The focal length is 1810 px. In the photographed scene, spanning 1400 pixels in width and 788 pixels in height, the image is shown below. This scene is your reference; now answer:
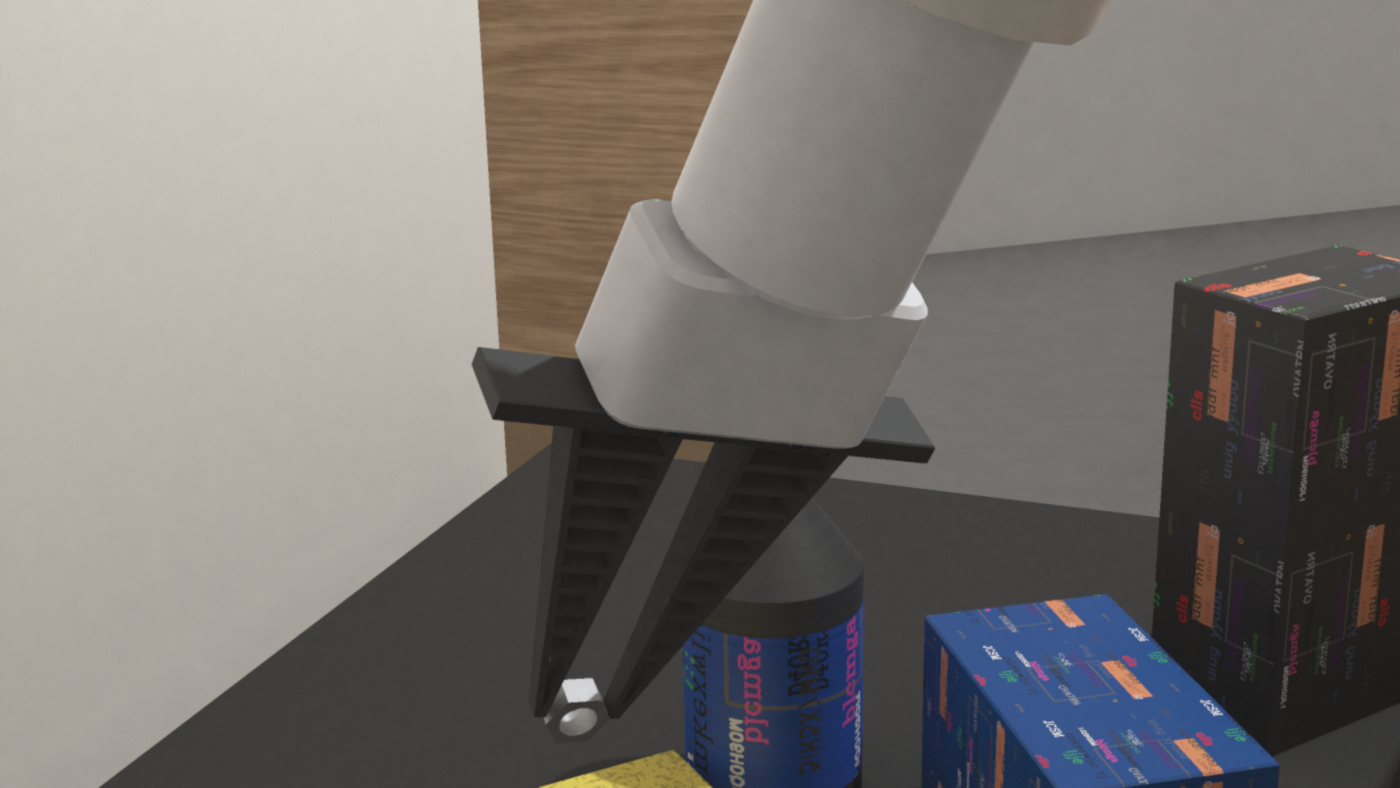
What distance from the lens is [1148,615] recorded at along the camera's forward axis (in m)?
0.812

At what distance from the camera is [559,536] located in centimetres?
44.2

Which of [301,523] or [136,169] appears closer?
[136,169]

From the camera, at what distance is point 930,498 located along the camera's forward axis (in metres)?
0.947

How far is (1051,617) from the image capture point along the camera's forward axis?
25.61 inches

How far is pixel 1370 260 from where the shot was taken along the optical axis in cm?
70.6

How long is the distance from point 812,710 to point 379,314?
0.380 meters

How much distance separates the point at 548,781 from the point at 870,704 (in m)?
0.139

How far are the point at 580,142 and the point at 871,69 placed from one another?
2.679 metres

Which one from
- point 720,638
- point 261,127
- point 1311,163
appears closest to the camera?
point 720,638

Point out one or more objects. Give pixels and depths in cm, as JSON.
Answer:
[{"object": "nut", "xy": [584, 713], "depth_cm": 49.8}]

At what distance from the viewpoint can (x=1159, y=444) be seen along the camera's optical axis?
2.703m

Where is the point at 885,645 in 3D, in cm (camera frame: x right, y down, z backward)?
(8.1, 11.0, -79.0)

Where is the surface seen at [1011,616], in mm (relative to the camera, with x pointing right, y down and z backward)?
(112, 80, -652)

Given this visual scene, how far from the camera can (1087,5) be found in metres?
0.358

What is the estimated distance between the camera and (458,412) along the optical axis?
1.007m

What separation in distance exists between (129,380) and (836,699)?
12.63 inches

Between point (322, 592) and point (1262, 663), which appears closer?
point (1262, 663)
